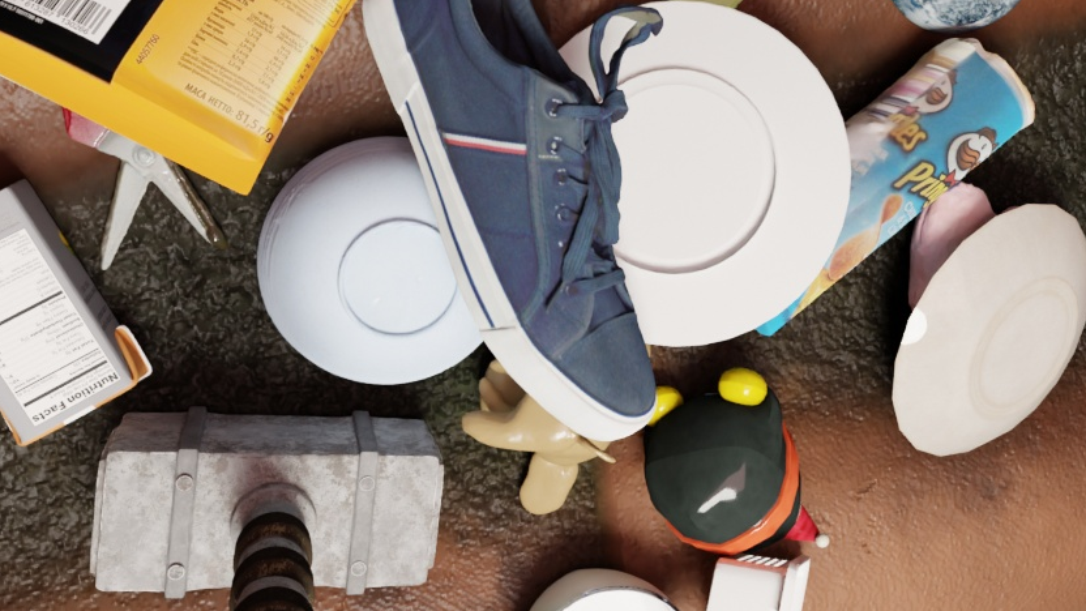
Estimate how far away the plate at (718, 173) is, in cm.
71.7
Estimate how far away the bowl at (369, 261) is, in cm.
68.5
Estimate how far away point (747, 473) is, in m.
0.708
